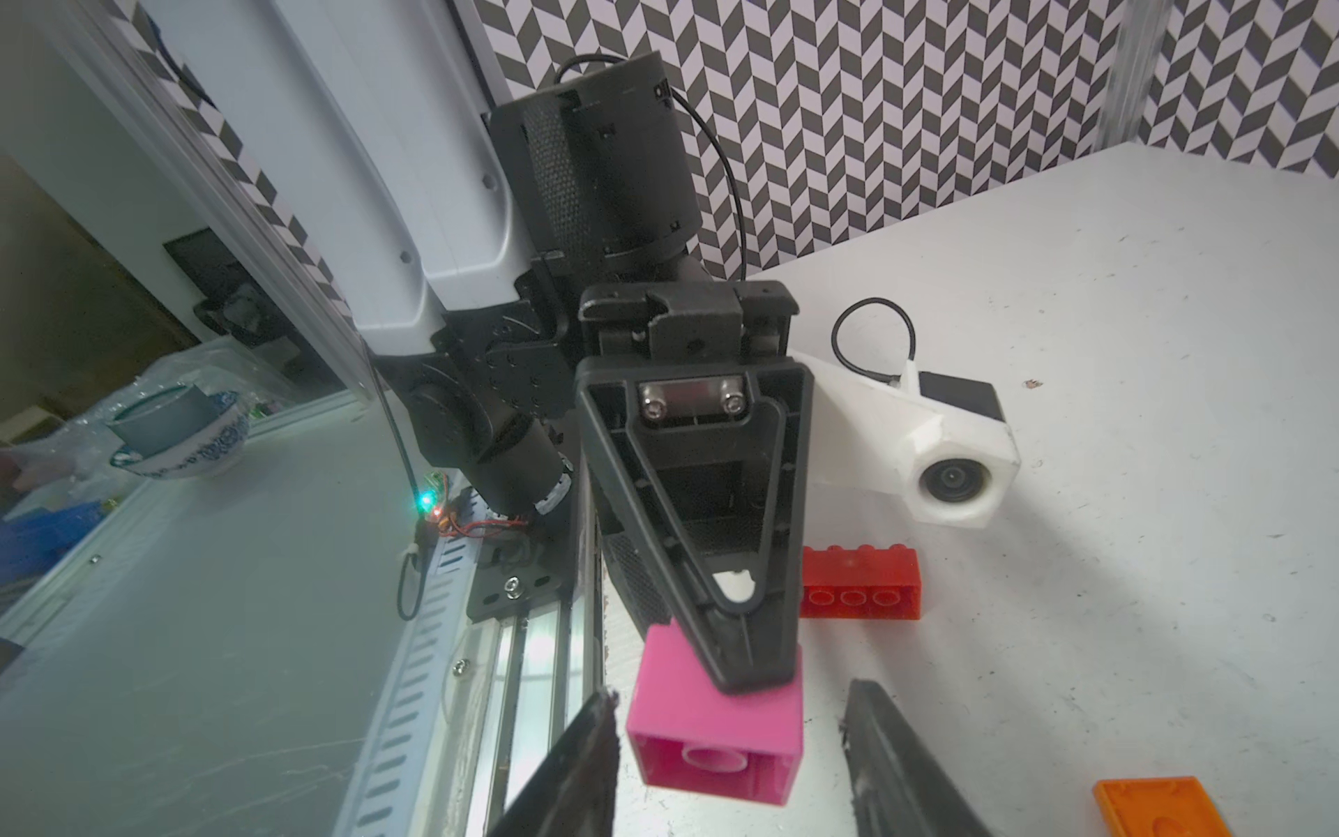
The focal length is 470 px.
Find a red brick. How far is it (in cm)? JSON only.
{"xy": [857, 584], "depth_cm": 22.4}
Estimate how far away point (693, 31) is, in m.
0.447
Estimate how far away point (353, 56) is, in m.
0.164
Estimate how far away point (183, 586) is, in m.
0.386
